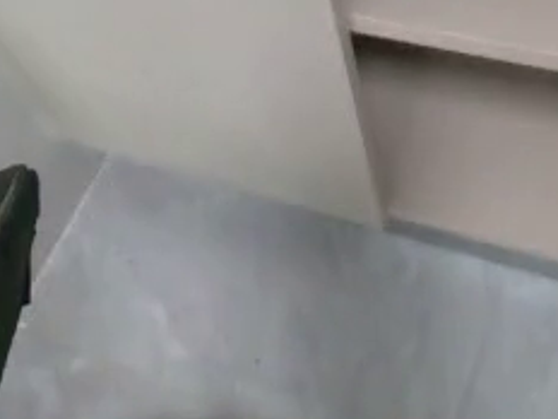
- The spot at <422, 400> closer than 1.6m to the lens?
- Yes
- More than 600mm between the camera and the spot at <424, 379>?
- Yes
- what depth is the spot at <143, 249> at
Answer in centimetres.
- About 101.3cm
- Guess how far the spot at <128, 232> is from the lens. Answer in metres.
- About 1.026m
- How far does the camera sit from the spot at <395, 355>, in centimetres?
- About 87.3cm
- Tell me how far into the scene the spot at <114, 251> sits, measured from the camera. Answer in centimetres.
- About 102.3cm
